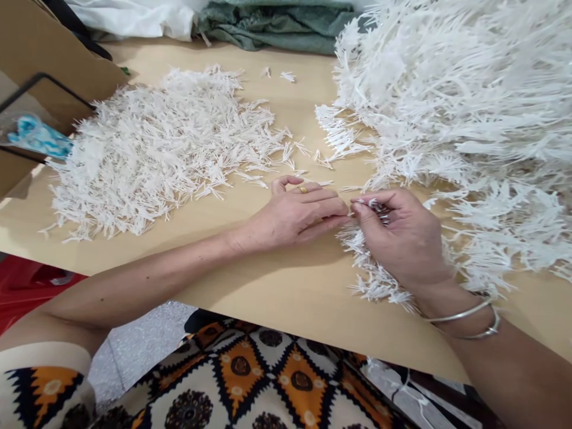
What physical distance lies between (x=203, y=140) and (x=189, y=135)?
0.023m

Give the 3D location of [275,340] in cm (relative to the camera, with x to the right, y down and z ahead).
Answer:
(-1.7, 24.6, 27.7)

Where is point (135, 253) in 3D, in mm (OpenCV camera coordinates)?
(-218, 76, 240)

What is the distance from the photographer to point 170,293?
193 millimetres

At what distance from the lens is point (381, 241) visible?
20.7 cm

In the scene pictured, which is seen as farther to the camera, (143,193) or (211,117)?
(211,117)

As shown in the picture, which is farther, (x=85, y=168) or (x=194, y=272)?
(x=85, y=168)

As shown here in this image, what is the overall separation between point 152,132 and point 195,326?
0.487m

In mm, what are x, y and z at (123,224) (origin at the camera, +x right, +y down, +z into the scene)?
(-240, 21, 243)

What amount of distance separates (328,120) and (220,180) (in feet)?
0.672

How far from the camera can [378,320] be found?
253 millimetres

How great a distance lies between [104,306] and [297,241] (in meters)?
0.215

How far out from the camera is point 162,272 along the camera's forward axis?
186mm

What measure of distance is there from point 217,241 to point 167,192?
5.54 inches

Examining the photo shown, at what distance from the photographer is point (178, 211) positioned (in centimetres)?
26.0

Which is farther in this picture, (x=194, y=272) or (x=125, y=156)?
(x=125, y=156)

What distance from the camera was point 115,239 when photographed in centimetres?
24.1

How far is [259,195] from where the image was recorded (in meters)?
0.270

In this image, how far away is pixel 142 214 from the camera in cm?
24.7

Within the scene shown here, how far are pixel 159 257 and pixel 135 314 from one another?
85 mm

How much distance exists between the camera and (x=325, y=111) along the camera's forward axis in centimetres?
30.4
